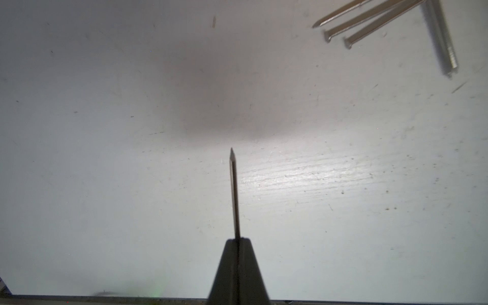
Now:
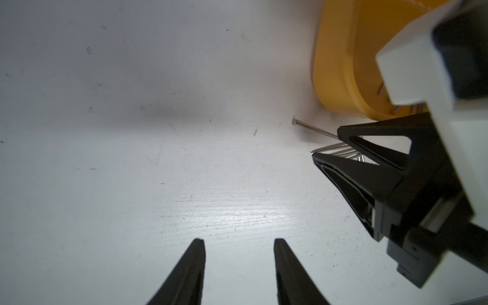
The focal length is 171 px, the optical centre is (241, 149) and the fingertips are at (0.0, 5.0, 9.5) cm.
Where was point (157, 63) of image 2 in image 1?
out of view
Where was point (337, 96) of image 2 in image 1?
out of view
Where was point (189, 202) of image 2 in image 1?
[163, 133]
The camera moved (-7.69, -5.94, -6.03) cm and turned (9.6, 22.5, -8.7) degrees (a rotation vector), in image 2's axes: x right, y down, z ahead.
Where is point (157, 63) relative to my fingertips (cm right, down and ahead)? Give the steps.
Match in image 1: out of view, so can't triangulate
Estimated depth ≈ 16.3 cm
Right of the camera ≈ -8.0 cm
Down from the camera ≈ -7.7 cm
Offset = (right, down, depth) − fingertips = (-8.0, -7.7, 16.3) − (0.0, 5.0, 9.5) = (-8.0, -12.7, 6.8) cm
Is that point where the fingertips would close? no
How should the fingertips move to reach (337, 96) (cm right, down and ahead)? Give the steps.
Match in image 1: out of view, so can't triangulate
Estimated depth ≈ 15.8 cm
Right of the camera ≈ 8.9 cm
Down from the camera ≈ -4.6 cm
Offset = (right, down, depth) − fingertips = (8.9, -4.6, 15.8) − (0.0, 5.0, 9.5) = (8.9, -9.6, 6.3) cm
Is that point where the fingertips would close? no
